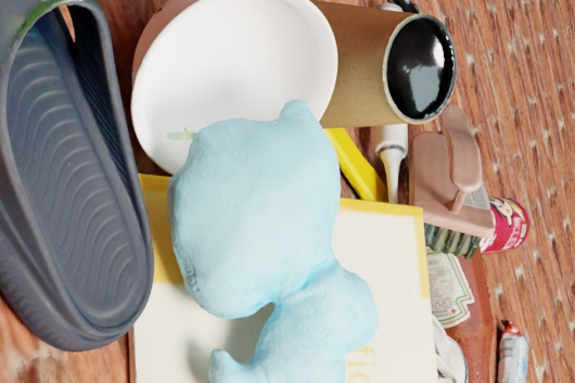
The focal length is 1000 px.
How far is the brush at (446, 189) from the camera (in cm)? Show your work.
Edges: (440, 114), (471, 257)
Physical size parallel to the image plane ≈ 11.3 cm
Apparent size = √((471 - 440)² + (257 - 114)²) = 146 px
Distance from the camera = focal length · physical size / apparent size = 1000 · 11.3 / 146 = 77.4 cm
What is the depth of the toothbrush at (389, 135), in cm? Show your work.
Edges: (382, 4), (393, 202)
Physical size parallel to the image plane ≈ 15.4 cm
Apparent size = √((393 - 382)² + (202 - 4)²) = 198 px
Distance from the camera = focal length · physical size / apparent size = 1000 · 15.4 / 198 = 77.8 cm
